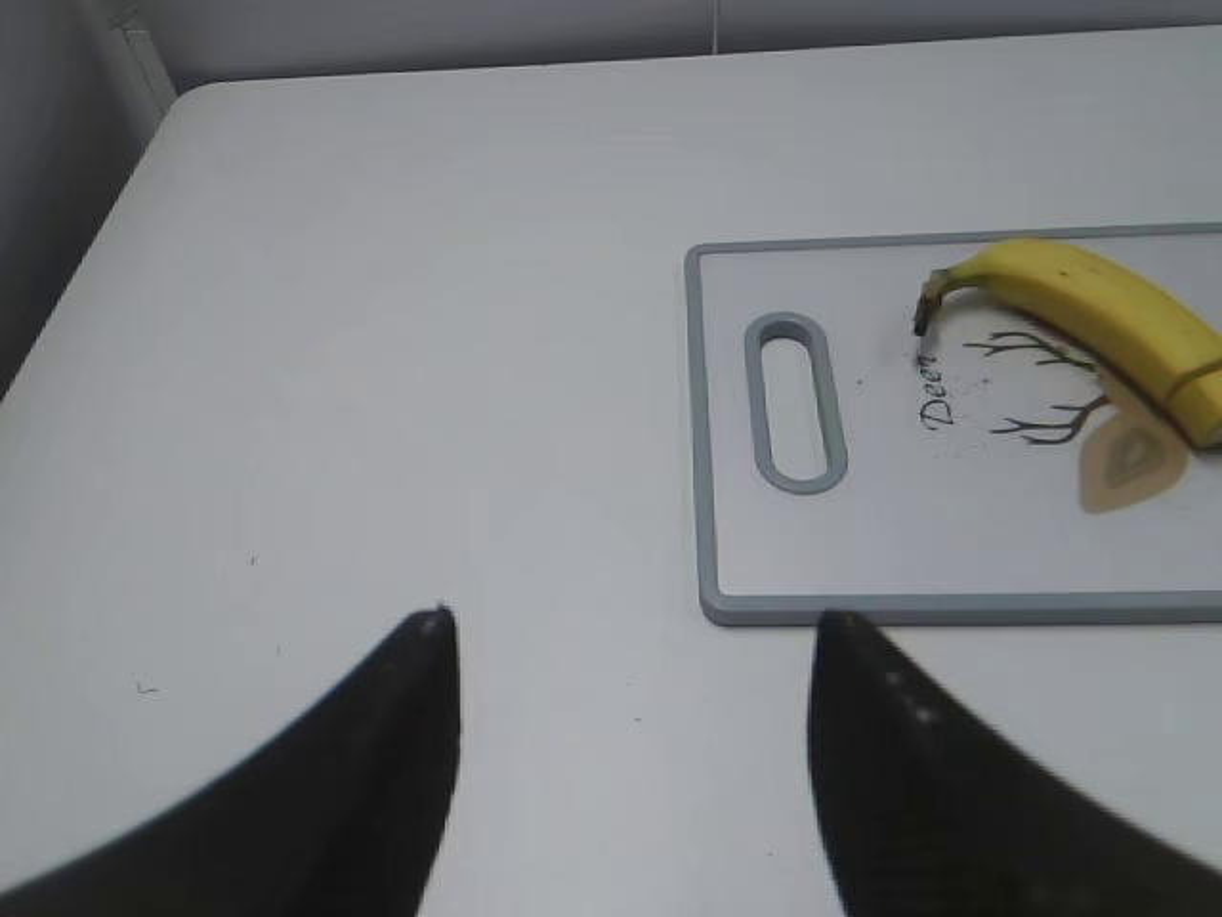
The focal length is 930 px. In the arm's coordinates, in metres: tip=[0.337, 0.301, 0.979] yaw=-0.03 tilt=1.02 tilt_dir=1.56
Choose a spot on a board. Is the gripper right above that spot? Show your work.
Board: pixel (917, 554)
Spot straight below the gripper: below the picture
Error right in the picture ≈ 0.111 m
Error up in the picture ≈ 0.147 m
Picture right, in the arm's axes = (cos(yaw), sin(yaw)) = (cos(-0.03), sin(-0.03)) = (1.000, -0.030)
Picture up, in the arm's axes = (-sin(yaw), cos(yaw)) = (0.030, 1.000)
Move = error right · picture right + error up · picture up = 0.111 · (1.000, -0.030) + 0.147 · (0.030, 1.000) = (0.115, 0.144) m
New position = tip + move = (0.337, 0.301) + (0.115, 0.144) = (0.452, 0.445) m
Distance to move = √(0.115² + 0.144²) = 0.184 m
Lined up (within 0.02 m)? 0.184 ≥ 0.02, so no
